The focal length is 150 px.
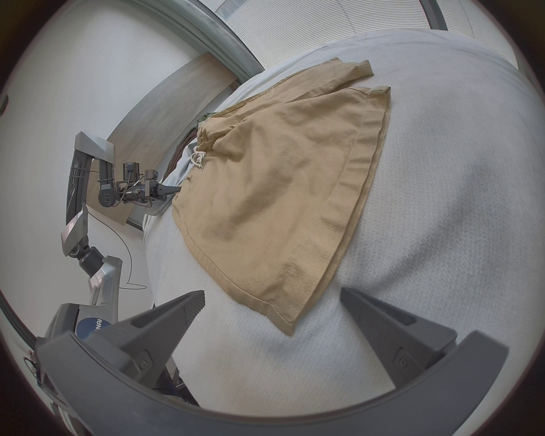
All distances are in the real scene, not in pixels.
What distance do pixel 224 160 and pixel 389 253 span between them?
0.936 ft

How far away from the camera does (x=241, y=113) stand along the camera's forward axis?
0.913 ft

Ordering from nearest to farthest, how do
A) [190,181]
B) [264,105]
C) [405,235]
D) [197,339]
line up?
[405,235]
[197,339]
[264,105]
[190,181]

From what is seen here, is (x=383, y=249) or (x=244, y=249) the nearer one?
(x=383, y=249)

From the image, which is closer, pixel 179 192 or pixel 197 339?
pixel 197 339

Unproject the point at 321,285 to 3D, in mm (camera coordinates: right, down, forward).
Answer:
(30, 40, 81)

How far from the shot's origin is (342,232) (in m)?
0.09

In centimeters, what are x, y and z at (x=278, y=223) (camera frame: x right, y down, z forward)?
(0.6, 0.4, 12.4)

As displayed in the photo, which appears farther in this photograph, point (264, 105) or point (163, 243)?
point (163, 243)

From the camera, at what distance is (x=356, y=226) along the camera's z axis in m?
0.08

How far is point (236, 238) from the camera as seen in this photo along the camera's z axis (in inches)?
5.87

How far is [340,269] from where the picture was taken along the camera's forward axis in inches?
3.12

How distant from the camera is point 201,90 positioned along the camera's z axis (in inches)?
33.62

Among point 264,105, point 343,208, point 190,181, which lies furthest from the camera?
point 190,181

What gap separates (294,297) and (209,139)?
375 millimetres

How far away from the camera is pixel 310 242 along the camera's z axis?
0.324 feet

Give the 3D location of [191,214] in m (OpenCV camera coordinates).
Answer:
(-0.149, -0.009, 0.254)

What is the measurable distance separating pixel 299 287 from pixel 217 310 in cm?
8.6

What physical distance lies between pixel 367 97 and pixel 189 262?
0.983 ft

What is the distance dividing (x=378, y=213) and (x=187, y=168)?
535 mm

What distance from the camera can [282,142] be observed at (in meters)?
0.15

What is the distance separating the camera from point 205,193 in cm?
25.7

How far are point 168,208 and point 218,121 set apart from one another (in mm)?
300
